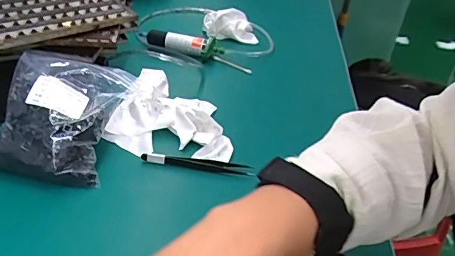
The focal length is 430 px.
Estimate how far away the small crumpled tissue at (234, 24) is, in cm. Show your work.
Edges: (202, 30), (257, 38)
Physical size across the line of sight ≈ 9.7 cm
Size in pixels = sqrt((257 - 202)^2 + (38 - 30)^2) = 56 px
Distance = focal length * physical size / size in pixels = 430 * 9.7 / 56 = 74.5 cm
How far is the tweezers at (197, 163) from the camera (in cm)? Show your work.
Edges: (141, 157), (252, 170)
Physical size across the line of sight ≈ 12.5 cm
Size in pixels = sqrt((252 - 141)^2 + (170 - 157)^2) = 112 px
Distance = focal length * physical size / size in pixels = 430 * 12.5 / 112 = 48.0 cm
